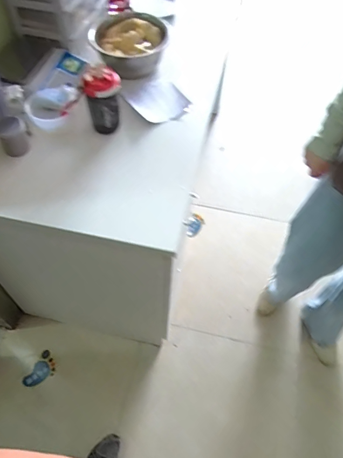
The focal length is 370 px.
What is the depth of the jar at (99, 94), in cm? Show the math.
Edge pixels: (101, 63), (101, 133)
Actual span ≈ 17.6 cm
Apparent span = 133 - 63 = 70 px
Distance = focal length × actual span / apparent span = 370 × 17.6 / 70 = 93.0 cm
